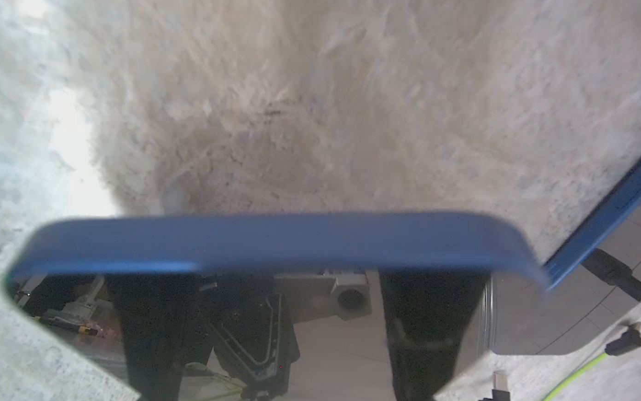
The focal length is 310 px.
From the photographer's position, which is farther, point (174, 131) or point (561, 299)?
point (561, 299)

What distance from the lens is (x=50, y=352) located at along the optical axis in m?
0.09

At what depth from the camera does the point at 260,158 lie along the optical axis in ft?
0.25

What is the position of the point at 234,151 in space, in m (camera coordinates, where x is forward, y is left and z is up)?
(0.073, 0.021, 0.011)

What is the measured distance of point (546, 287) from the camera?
0.441 feet

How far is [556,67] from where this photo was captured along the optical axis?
0.291 feet

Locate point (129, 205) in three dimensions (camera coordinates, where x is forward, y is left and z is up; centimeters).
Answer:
(7.1, 4.7, -0.1)

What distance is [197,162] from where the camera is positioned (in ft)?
0.23

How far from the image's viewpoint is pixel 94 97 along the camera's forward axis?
0.06 m

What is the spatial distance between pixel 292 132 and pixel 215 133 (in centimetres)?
1.8

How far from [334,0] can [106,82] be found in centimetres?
4.8

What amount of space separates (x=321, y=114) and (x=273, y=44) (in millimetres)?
18

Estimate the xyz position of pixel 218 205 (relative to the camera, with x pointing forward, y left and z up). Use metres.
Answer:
(0.078, 0.027, -0.001)

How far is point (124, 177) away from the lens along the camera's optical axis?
68mm

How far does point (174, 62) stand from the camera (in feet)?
0.20

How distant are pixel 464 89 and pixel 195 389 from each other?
4.45 inches

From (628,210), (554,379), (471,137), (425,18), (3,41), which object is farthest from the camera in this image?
(554,379)

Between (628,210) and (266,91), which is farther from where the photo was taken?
(628,210)

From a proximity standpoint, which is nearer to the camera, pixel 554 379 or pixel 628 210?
pixel 628 210

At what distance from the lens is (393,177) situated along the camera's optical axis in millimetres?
90

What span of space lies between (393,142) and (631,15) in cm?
6.5

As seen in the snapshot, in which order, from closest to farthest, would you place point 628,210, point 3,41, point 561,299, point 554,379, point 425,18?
point 3,41
point 425,18
point 628,210
point 561,299
point 554,379
